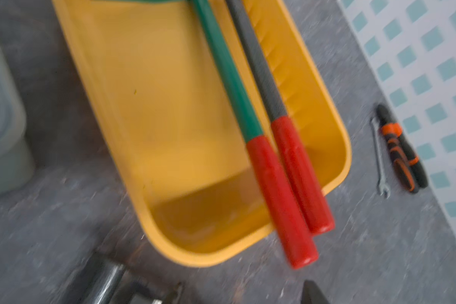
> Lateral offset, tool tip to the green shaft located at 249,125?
0.6 cm right
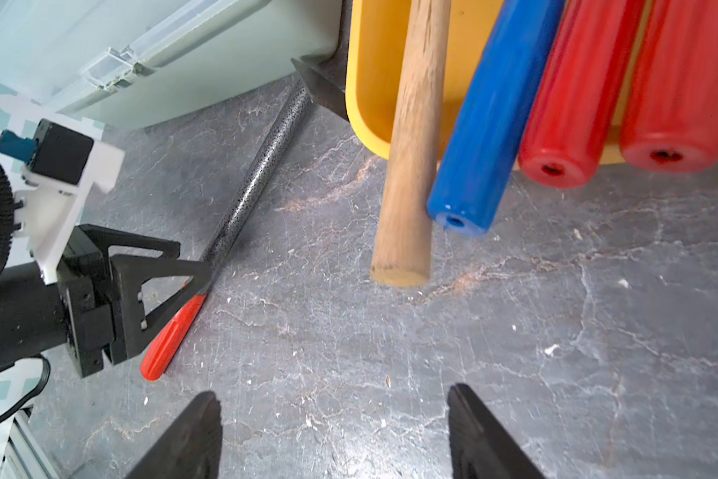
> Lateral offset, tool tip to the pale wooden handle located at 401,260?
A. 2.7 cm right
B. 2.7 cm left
A
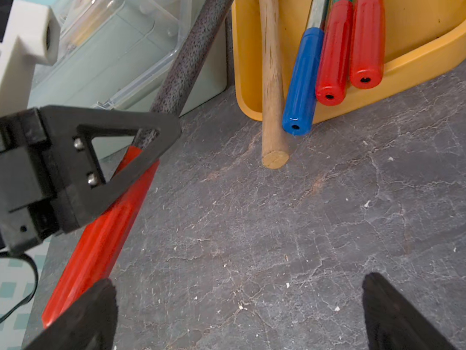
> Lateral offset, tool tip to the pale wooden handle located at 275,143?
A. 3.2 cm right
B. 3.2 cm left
A
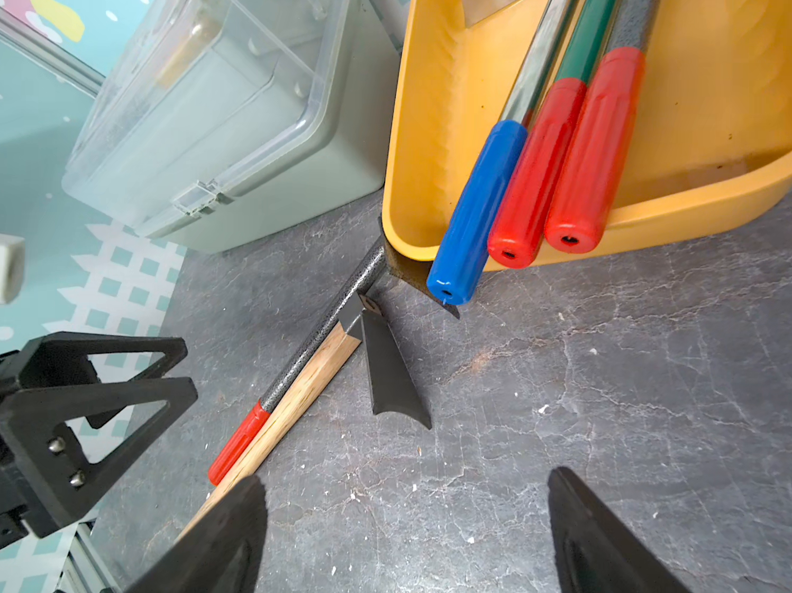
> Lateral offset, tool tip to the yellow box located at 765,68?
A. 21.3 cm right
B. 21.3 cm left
A
